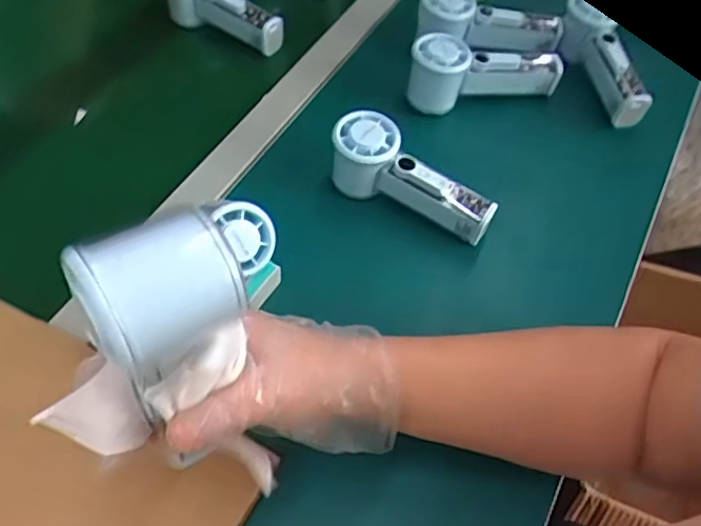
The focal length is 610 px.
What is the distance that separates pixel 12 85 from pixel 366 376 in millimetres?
1250

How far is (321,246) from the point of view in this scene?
0.59m

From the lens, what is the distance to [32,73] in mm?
1244

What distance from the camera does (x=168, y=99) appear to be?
82.5cm

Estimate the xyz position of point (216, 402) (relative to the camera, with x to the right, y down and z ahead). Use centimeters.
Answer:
(-6.3, 6.6, 28.8)

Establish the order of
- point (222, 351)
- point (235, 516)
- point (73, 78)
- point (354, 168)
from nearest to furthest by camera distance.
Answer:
1. point (222, 351)
2. point (235, 516)
3. point (354, 168)
4. point (73, 78)

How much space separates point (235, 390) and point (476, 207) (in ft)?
0.95

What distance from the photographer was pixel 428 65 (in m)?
0.57

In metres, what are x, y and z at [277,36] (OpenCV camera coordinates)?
(-0.078, -0.243, 0.652)

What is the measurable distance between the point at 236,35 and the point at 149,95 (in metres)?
0.23

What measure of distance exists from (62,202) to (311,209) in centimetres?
65.7

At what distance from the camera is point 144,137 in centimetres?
90.1

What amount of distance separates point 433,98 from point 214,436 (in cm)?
41.9

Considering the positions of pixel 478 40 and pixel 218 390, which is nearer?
pixel 218 390

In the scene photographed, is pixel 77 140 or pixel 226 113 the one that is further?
pixel 77 140

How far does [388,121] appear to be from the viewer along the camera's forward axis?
0.51 m

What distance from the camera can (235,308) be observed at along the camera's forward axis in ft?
0.84

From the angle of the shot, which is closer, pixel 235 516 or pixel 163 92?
pixel 235 516

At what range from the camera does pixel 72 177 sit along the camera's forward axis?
3.312 feet

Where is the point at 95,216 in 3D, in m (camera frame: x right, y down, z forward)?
(-0.435, -0.080, 1.039)

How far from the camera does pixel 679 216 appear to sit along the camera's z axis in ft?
2.95

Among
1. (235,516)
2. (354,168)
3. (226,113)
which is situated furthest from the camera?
(226,113)

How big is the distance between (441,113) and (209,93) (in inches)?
12.38
